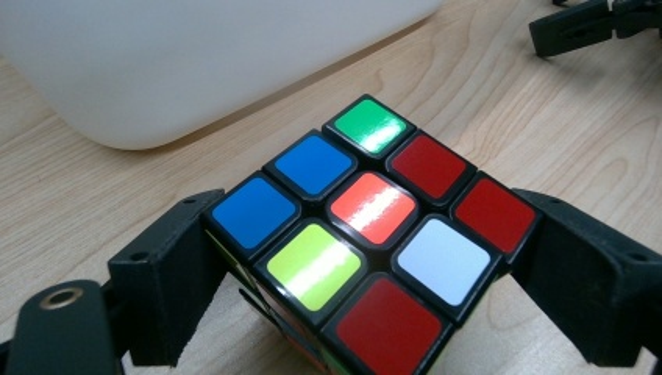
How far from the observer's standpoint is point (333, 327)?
0.062m

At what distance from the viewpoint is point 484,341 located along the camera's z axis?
125 millimetres

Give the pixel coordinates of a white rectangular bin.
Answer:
[194, 71]

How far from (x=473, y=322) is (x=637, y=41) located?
0.254m

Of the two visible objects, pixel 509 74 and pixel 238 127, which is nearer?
pixel 238 127

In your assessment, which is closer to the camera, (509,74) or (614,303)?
(614,303)

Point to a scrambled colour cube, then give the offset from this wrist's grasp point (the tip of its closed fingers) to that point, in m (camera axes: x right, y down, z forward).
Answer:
[367, 235], offset (-0.002, 0.003, -0.041)

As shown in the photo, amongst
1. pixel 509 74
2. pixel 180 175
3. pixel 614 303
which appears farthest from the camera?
pixel 509 74

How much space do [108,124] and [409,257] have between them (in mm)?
130

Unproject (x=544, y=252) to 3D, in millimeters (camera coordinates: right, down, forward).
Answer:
(50, 15, 80)

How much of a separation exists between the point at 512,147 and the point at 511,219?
0.401 feet

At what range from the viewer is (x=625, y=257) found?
0.206ft

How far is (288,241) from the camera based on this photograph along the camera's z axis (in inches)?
2.83

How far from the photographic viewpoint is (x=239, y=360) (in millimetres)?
117

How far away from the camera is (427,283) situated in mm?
67

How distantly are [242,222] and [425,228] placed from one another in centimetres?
4.0

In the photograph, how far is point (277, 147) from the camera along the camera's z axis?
170 millimetres

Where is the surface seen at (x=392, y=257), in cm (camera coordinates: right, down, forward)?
(1.3, 1.4, 7.0)

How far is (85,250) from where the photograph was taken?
0.135 meters
